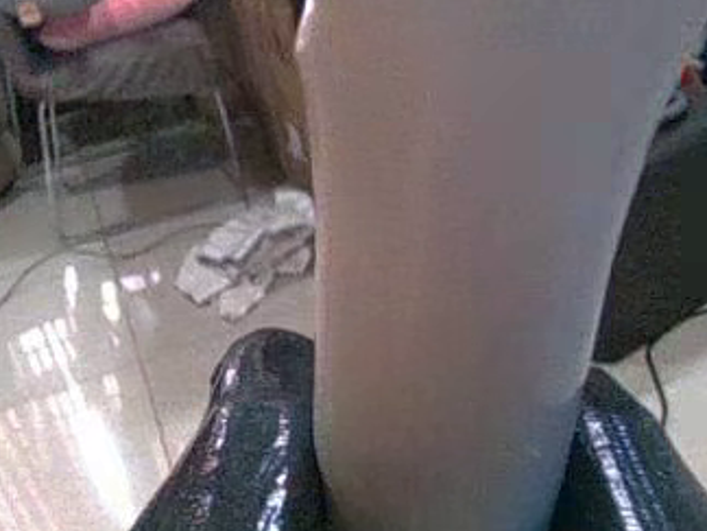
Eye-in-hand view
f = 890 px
How much is the distance from pixel <3, 521> to pixel <238, 261> (m)? Roughly is fine. -> approximately 0.58 meters
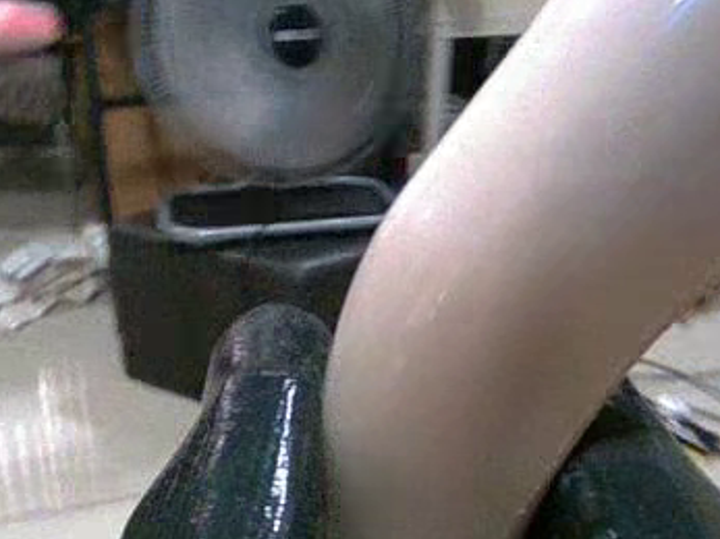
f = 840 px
How much is the distance from the round fan at <277, 38> to pixel <386, 227> (m)? Roughly is fine. -> approximately 1.15 meters
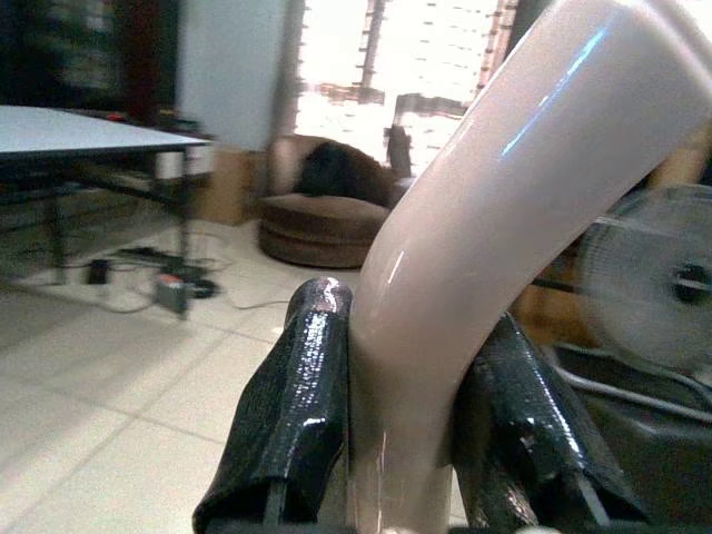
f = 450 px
How much is the distance from pixel <388, 391> to pixel <35, 493> (m)? Roughly is fine. -> approximately 1.15 meters
